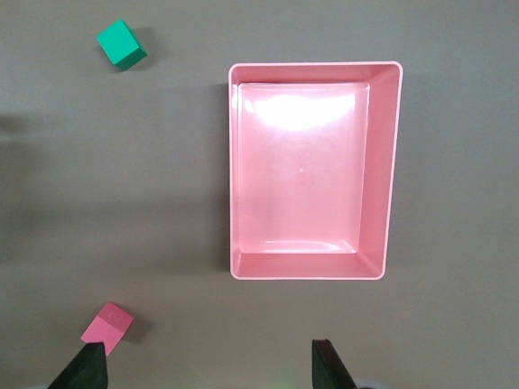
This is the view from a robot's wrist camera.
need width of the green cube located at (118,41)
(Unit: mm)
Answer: 52
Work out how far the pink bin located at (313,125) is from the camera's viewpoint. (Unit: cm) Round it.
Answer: 59
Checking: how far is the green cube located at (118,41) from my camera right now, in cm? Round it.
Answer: 53
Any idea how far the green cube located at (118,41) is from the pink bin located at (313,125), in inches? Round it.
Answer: 13
